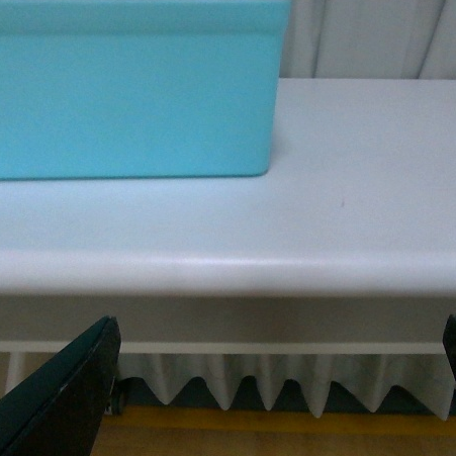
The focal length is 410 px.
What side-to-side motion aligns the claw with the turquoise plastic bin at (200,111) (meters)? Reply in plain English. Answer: The left/right gap between the gripper fingers and the turquoise plastic bin measures 0.036m left.
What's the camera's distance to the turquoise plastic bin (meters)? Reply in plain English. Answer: Seen from the camera, the turquoise plastic bin lies at a depth of 0.287m.
